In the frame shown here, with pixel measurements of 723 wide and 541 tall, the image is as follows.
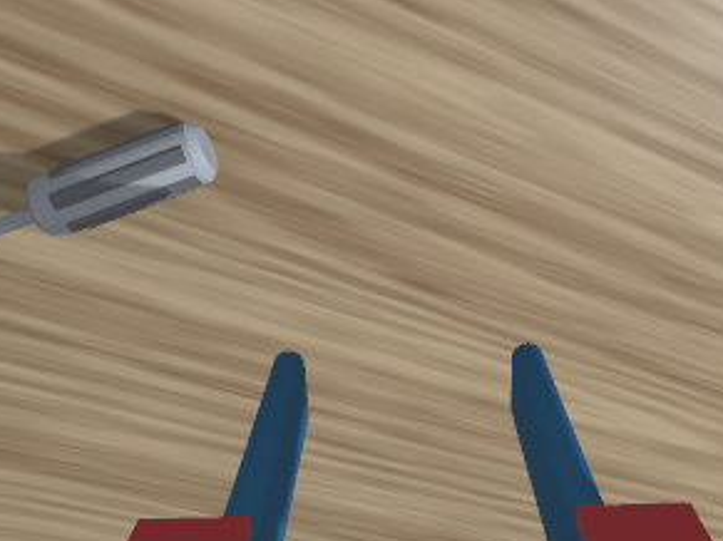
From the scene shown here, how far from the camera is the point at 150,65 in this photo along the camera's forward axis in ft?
0.725

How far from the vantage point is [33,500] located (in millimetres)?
310

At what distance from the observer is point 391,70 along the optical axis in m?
0.227

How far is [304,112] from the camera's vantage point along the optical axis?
23.3cm

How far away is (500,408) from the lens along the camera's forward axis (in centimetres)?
30.8

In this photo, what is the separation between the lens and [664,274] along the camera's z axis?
0.917 feet

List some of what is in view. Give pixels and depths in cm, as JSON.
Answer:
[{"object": "screwdriver", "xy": [75, 197], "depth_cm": 21.8}]

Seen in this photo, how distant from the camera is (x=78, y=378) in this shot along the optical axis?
0.281m
